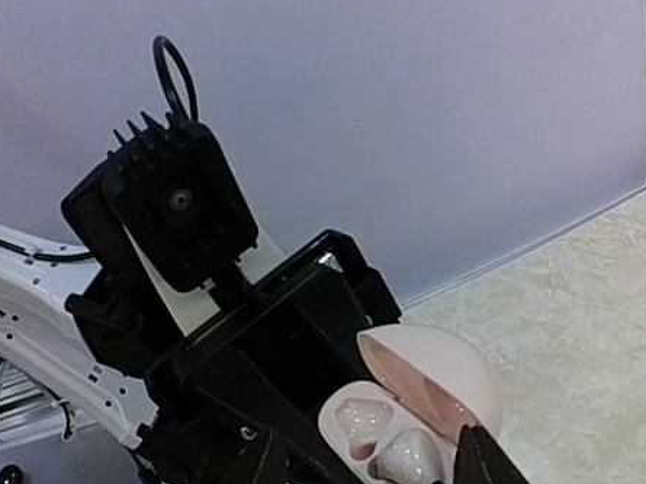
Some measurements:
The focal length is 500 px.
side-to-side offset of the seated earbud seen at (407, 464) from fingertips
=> Right 0.008 metres.
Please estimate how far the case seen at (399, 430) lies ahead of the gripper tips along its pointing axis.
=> 0.013 metres.
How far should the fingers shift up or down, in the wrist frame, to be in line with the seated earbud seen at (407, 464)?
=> Down 0.008 metres.
